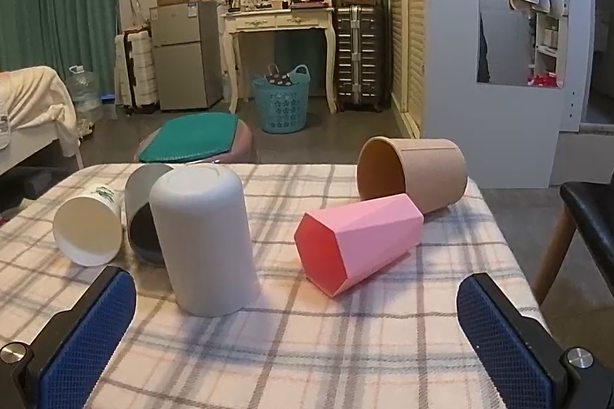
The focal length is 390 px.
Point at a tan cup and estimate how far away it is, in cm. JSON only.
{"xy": [425, 170], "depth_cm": 34.3}
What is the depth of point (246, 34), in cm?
272.9
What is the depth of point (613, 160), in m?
1.345
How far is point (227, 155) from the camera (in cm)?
71.6
